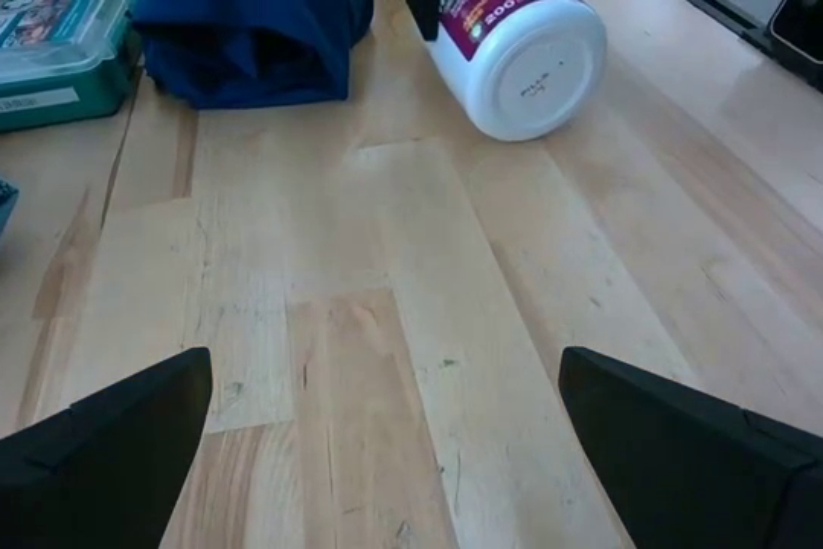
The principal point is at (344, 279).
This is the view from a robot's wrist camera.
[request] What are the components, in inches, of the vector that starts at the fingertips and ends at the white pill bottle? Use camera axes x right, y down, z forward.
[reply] (2.4, -4.5, 3.7)
